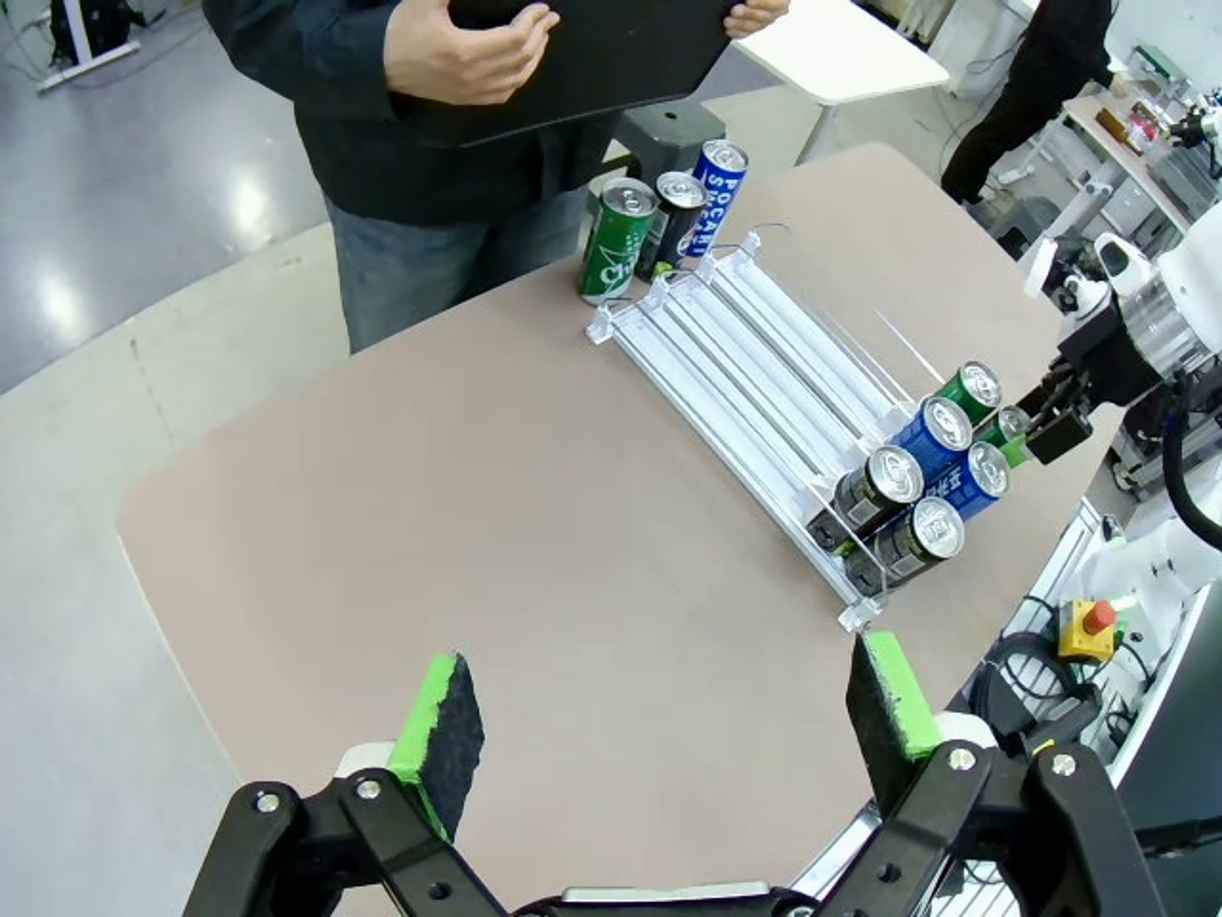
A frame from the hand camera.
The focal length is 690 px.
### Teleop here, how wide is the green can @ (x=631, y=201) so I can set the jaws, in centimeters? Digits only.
4.9

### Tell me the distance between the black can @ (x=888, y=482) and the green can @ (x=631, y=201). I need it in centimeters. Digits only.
33.0

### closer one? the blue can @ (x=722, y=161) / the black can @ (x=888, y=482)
black can

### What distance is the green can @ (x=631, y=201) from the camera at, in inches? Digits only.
23.3

